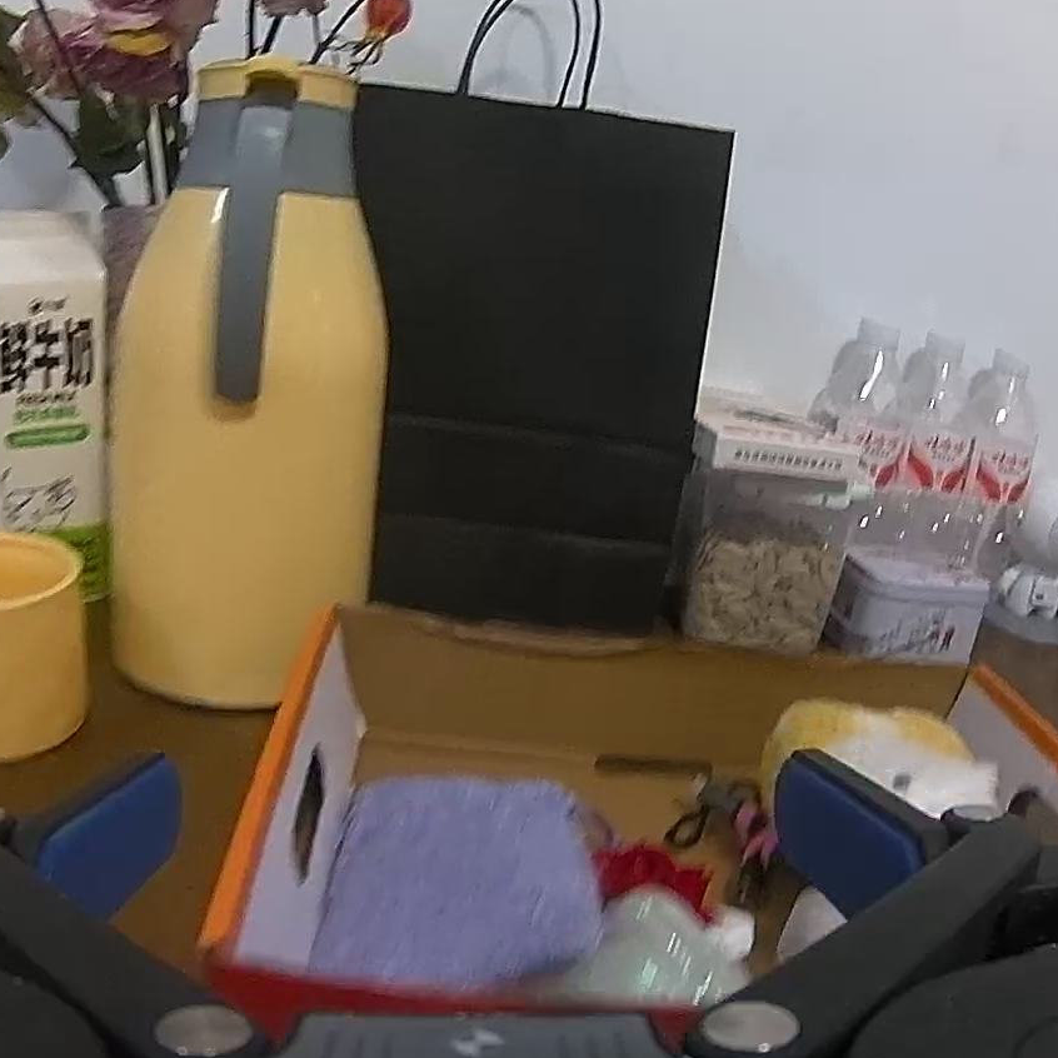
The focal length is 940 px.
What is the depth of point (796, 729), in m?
0.356
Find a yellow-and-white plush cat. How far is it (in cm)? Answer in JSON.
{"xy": [884, 743], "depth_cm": 32.6}
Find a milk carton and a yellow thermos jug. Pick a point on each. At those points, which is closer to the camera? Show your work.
Milk carton: pixel (41, 392), depth ~ 48.7 cm
Yellow thermos jug: pixel (248, 442), depth ~ 41.1 cm
Comparison: 41.1 < 48.7
Closer: yellow thermos jug
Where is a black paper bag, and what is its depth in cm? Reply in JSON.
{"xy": [543, 354], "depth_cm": 55.7}
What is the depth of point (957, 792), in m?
0.287
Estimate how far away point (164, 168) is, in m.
0.504
